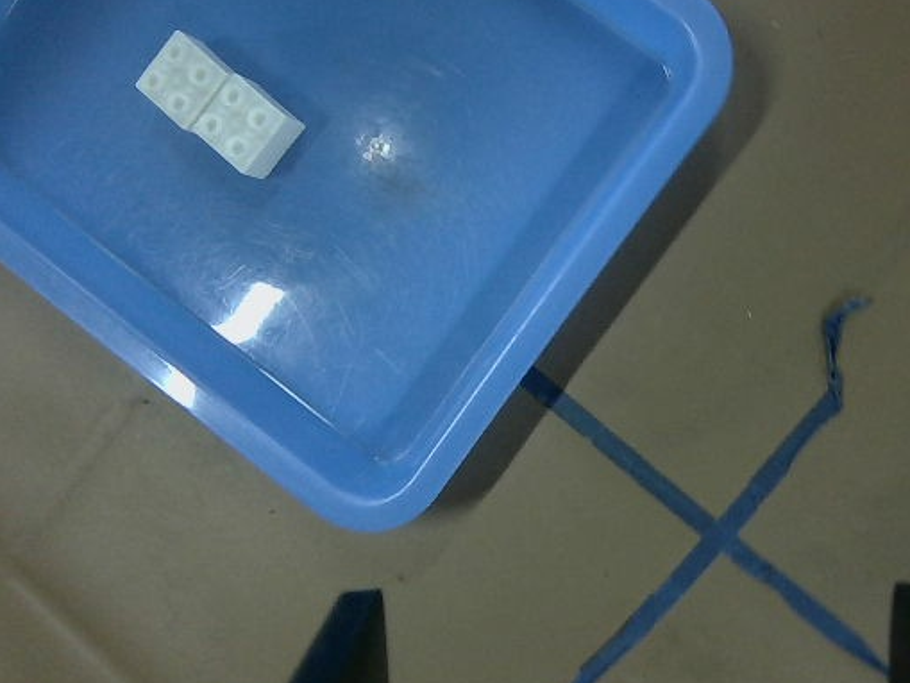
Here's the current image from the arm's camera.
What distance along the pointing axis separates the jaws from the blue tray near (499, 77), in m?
That'd be 0.223 m.
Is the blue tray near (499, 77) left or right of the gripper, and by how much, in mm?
45 mm to the left, roughly.
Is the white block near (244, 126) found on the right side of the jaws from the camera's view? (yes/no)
No
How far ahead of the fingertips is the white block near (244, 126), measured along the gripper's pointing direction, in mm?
Approx. 218 mm.
